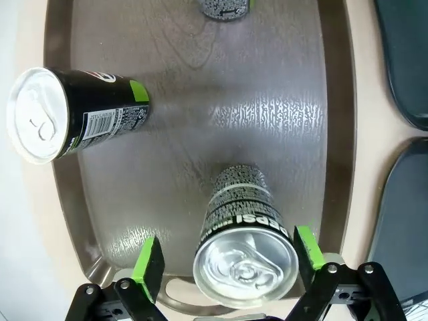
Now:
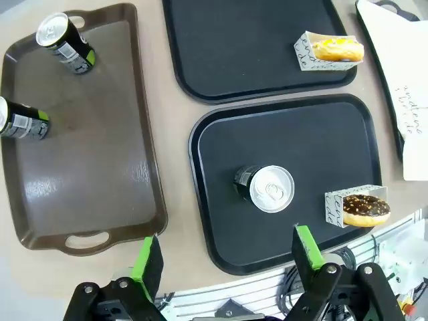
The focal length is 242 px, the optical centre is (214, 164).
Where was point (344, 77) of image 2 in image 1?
out of view
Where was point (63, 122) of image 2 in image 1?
[179, 107]
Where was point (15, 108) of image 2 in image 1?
[86, 95]
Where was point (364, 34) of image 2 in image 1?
out of view
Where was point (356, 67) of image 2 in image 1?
out of view
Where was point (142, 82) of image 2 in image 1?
[338, 68]
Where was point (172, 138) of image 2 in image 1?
[362, 168]
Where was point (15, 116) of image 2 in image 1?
[89, 116]
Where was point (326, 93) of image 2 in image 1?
out of view
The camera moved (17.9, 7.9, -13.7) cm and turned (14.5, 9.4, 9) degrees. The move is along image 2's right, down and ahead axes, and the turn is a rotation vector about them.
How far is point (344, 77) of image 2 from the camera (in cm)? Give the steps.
In image 1: out of view, so can't triangulate
Estimated depth ≈ 39.2 cm
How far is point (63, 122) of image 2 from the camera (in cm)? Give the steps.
In image 1: (179, 107)
Lens distortion: too large to triangulate
Estimated depth ≈ 34.2 cm
